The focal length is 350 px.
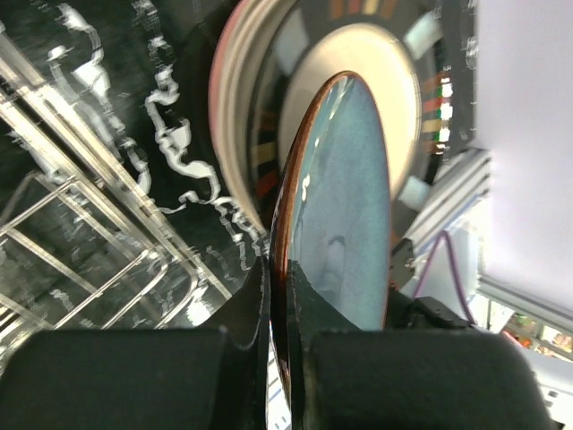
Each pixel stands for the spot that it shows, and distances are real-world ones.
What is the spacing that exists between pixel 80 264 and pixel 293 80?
0.601 ft

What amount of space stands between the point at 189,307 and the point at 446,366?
284 millimetres

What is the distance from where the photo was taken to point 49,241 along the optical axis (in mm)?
213

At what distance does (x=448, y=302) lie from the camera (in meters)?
0.630

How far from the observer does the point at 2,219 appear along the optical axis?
19.5cm

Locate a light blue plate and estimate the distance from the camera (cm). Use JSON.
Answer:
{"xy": [345, 206], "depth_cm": 20.4}

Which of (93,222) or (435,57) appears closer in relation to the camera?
(93,222)

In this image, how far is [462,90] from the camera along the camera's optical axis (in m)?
0.446

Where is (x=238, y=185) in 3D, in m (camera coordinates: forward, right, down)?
(0.217, -0.031, -0.020)

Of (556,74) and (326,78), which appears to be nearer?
(326,78)

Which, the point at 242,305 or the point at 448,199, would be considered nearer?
the point at 242,305

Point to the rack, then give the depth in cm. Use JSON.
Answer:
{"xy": [89, 251], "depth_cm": 23.0}

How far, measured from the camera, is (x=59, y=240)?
0.710ft

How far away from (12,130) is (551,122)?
21.90 inches

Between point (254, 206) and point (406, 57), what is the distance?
0.589 ft

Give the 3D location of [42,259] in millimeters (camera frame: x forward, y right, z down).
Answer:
(214, -152, 25)

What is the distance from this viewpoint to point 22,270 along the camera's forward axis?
209 millimetres

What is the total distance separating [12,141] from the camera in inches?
7.38

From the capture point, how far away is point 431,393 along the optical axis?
3.1cm
